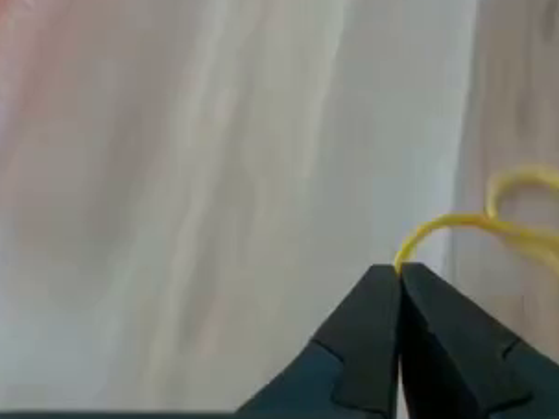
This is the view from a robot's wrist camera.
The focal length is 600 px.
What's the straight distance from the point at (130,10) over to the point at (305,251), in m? approximately 0.114 m
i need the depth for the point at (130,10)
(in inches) approximately 8.7 in
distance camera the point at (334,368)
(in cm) approximately 6.6 cm
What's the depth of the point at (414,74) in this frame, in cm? approximately 19.0 cm
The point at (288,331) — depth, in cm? approximately 16.8 cm
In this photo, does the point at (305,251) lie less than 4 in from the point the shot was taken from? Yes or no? no
